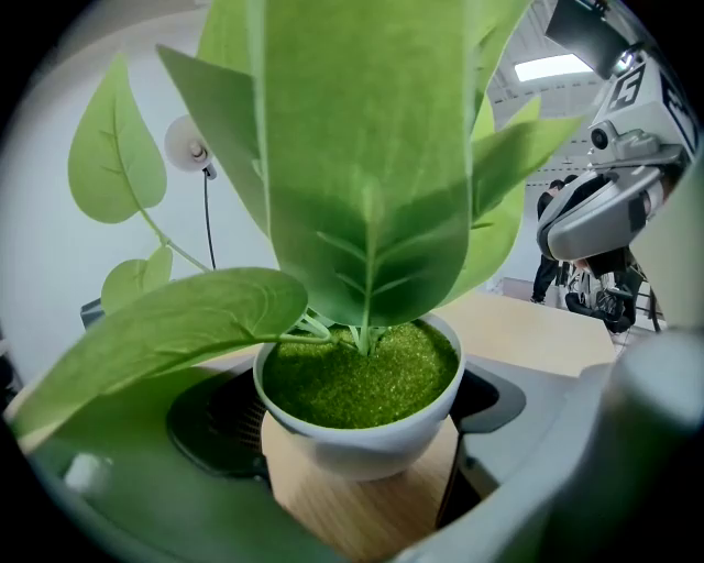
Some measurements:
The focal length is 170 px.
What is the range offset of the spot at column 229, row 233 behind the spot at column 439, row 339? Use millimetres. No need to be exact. Approximately 524 millimetres.
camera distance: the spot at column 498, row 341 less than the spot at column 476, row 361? no
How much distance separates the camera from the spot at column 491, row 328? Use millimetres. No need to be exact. The depth is 184 millimetres.
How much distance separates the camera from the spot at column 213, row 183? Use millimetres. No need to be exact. Roughly 533 millimetres from the viewpoint.
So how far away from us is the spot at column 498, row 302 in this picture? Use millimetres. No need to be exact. The spot at column 498, row 302 sits about 247 millimetres away.
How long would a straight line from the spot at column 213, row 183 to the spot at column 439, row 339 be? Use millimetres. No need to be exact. Estimated: 914 millimetres.
